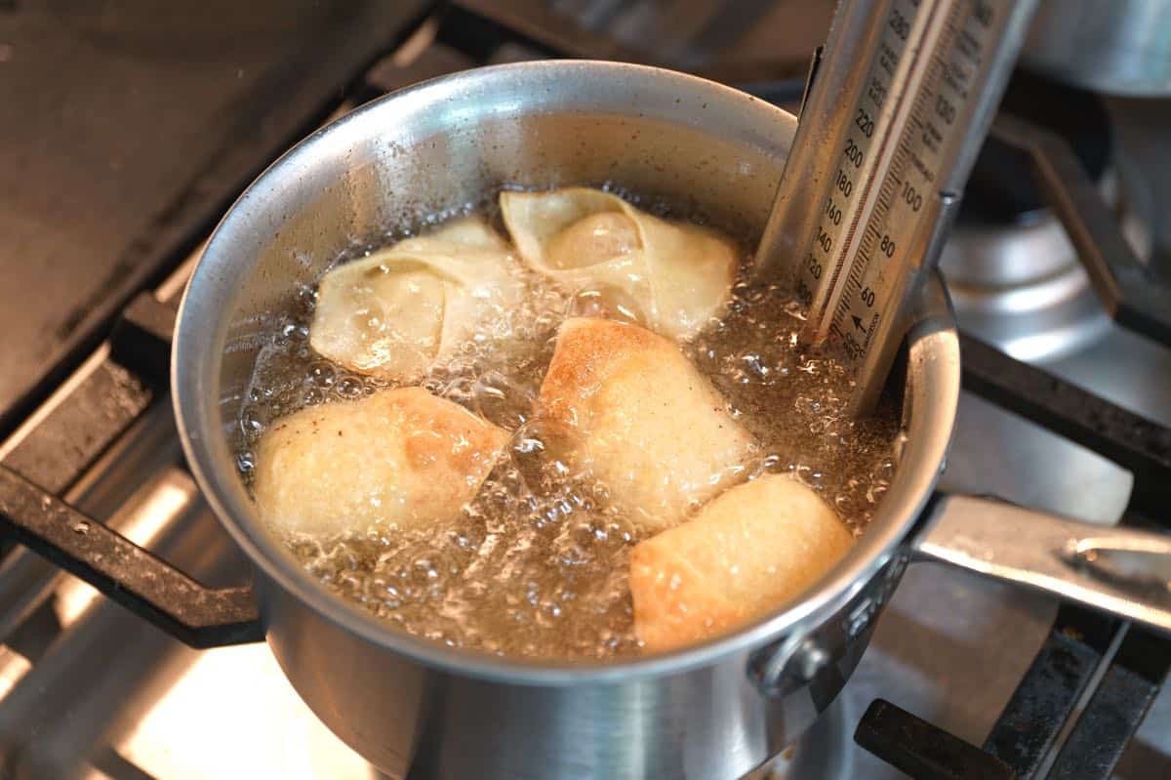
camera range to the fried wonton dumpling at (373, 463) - 16 inches
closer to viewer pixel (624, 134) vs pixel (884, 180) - pixel (884, 180)
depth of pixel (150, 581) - 17 inches
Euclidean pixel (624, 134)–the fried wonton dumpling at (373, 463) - 5 inches
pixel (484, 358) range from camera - 17 inches
